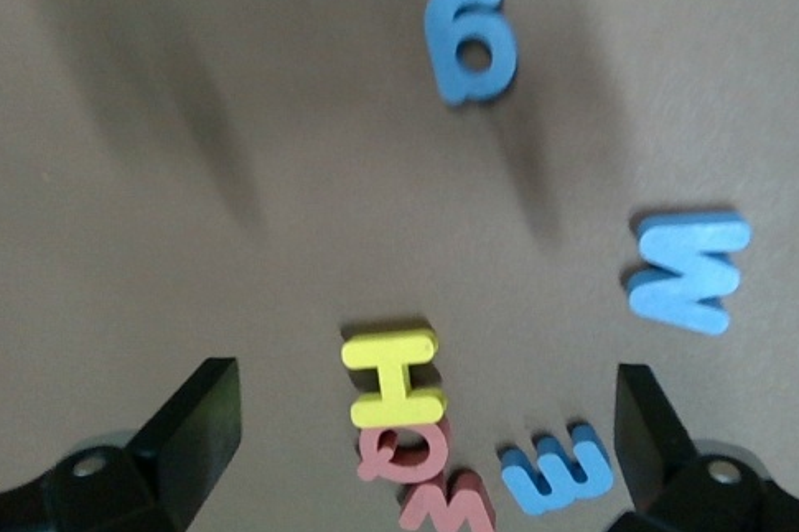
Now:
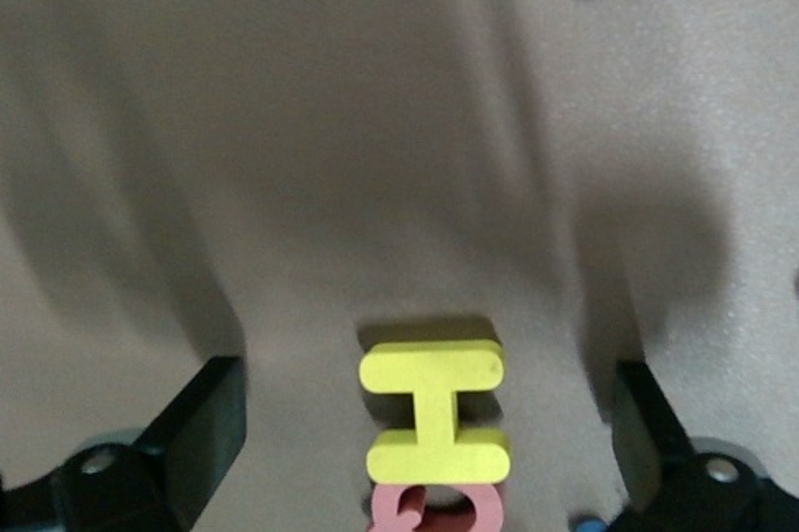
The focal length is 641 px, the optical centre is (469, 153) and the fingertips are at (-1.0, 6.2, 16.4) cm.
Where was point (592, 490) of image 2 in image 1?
[508, 425]
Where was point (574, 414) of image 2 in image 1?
[487, 373]
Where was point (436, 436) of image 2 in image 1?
[394, 394]
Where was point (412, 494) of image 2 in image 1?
[386, 437]
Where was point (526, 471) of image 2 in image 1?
[462, 416]
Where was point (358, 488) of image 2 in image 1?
[347, 432]
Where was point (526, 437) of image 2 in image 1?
[458, 392]
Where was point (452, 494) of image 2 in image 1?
[414, 437]
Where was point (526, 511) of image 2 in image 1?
[467, 446]
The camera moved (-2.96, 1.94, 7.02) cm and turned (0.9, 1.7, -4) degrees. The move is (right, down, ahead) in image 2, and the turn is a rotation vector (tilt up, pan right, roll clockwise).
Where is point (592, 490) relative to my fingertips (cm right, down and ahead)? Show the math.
In image 1: (508, 425)
Lens distortion: small
Corrected for the turn = (508, 425) rotated by (-0.9, -1.7, 4) degrees = (470, 438)
Disparity in x = 470 - 592 = -122 px
Pixels from centre = 470 - 469 = 1 px
Depth = (focal length × move right - pixels from centre × move ahead) / disparity = (641 × (-2.96) - 1 × 7.02) / (-122) = (-1897.36 - 7.02) / (-122) = -1904.38 / (-122) = 15.6 cm
Right of the camera = (x - centre x) × depth / focal length = (592 - 469) × 15.6 / 641 = 3.0 cm
Down from the camera = (y - centre y) × depth / focal length = (490 - 153) × 15.6 / 641 = 8.2 cm
Offset = (right, down, depth) - fingertips = (3.0, 8.2, 15.6) - (-1.0, 6.2, 16.4) = (4.0, 2.0, -0.8) cm
Between the fingers? no
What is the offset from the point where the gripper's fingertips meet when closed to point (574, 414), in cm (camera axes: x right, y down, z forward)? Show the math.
In image 1: (487, 373)
Lens distortion: small
Corrected for the turn = (487, 373) rotated by (-0.9, -1.7, 4) degrees = (452, 384)
Disparity in x = 452 - 574 = -122 px
Pixels from centre = 452 - 469 = -17 px
Depth = (focal length × move right - pixels from centre × move ahead) / disparity = (641 × (-2.96) - (-17) × 7.02) / (-122) = (-1897.36 - (-119.34)) / (-122) = -1778.02 / (-122) = 14.6 cm
Right of the camera = (x - centre x) × depth / focal length = (574 - 469) × 14.6 / 641 = 2.4 cm
Down from the camera = (y - centre y) × depth / focal length = (414 - 153) × 14.6 / 641 = 5.9 cm
Offset = (right, down, depth) - fingertips = (2.4, 5.9, 14.6) - (-1.0, 6.2, 16.4) = (3.4, -0.3, -1.8) cm
Between the fingers? maybe
